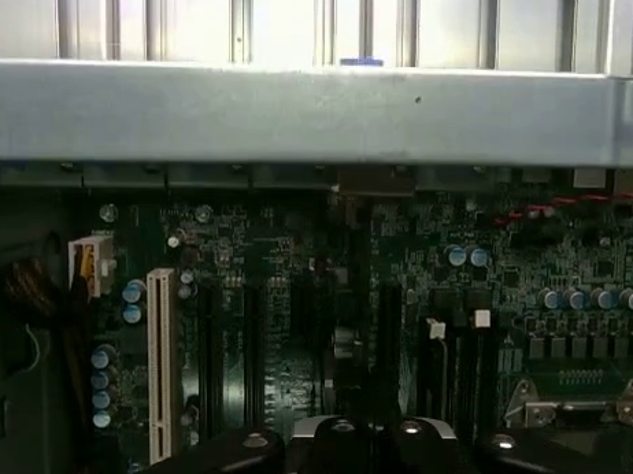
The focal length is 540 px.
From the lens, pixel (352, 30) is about 256 mm away.
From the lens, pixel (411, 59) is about 259 mm away.
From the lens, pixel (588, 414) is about 257 mm away.
